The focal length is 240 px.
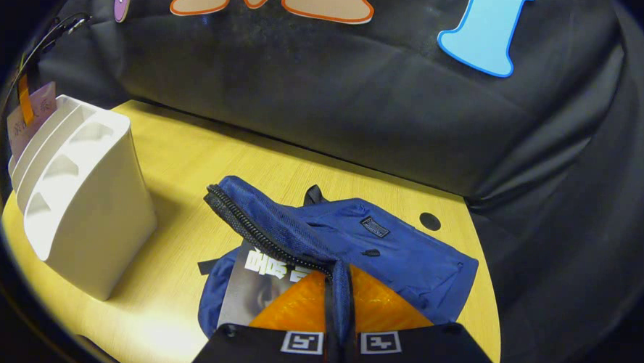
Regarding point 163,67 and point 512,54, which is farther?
point 163,67

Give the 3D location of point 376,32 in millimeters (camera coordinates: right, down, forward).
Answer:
(83, -276, 300)

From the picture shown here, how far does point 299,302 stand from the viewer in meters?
0.101

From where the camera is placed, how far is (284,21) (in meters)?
0.296

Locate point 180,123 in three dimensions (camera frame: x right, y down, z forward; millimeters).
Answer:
(-373, -163, 512)

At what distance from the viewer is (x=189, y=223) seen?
0.315 meters

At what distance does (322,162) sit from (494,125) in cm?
39.4

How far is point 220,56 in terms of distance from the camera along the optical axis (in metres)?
0.354

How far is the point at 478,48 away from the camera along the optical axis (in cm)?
27.4

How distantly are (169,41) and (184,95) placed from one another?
6.17 inches

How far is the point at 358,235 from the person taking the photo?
36.8cm

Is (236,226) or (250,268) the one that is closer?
(236,226)

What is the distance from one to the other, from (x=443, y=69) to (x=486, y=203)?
16.71 inches

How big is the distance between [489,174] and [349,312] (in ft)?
1.755

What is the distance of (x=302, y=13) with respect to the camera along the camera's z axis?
0.931ft

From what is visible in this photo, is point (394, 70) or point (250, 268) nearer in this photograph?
point (250, 268)

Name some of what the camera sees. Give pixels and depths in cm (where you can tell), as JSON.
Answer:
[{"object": "white bookshelf", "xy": [84, 203]}, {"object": "yellow table", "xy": [181, 170], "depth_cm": 39.5}, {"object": "dark-covered book", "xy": [258, 276], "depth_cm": 22.9}, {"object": "blue schoolbag", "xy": [386, 243], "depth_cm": 35.9}, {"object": "purple book", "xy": [45, 102]}]

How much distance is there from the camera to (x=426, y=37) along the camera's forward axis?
28.9 cm
